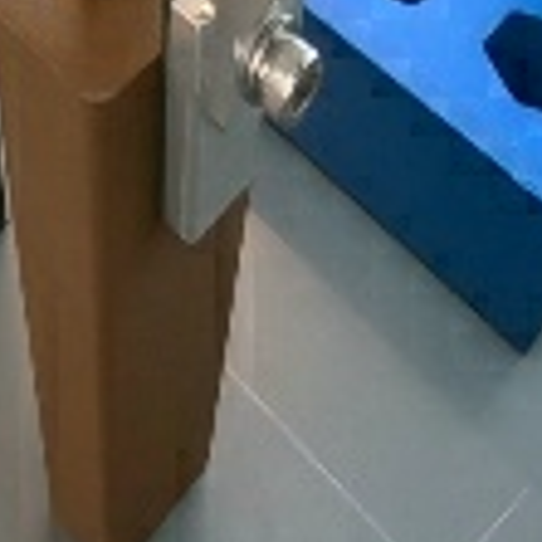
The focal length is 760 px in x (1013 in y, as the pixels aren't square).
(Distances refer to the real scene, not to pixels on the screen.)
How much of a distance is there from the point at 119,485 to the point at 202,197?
0.264 ft

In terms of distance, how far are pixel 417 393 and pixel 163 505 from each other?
10.0 centimetres

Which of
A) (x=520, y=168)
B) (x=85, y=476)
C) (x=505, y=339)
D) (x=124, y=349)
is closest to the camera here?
(x=124, y=349)

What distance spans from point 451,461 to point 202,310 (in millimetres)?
119

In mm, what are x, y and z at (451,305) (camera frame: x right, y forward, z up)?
(66, 303, -10)

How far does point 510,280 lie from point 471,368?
0.088 ft

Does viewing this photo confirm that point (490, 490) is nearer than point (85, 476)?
No

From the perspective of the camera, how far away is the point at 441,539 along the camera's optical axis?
0.845ft

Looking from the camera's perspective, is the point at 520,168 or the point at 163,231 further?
the point at 520,168

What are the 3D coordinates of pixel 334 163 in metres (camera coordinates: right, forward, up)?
(0.024, 0.316, 0.032)

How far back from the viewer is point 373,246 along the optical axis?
310 mm

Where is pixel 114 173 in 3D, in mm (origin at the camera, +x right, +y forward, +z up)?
(-28, 134, 13)

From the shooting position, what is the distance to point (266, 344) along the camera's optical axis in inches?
11.00

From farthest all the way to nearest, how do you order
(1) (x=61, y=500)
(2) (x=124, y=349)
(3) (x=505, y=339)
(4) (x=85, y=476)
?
(3) (x=505, y=339)
(1) (x=61, y=500)
(4) (x=85, y=476)
(2) (x=124, y=349)

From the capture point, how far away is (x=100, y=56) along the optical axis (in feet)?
0.419

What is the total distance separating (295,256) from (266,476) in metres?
0.072

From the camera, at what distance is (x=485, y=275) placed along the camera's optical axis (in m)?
0.293

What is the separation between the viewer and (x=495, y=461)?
275 millimetres

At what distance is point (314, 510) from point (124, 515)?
0.230 feet

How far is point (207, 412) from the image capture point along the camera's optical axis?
22.6cm

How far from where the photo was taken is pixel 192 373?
203mm

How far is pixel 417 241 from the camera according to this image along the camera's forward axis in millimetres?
307

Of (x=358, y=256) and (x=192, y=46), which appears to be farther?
(x=358, y=256)
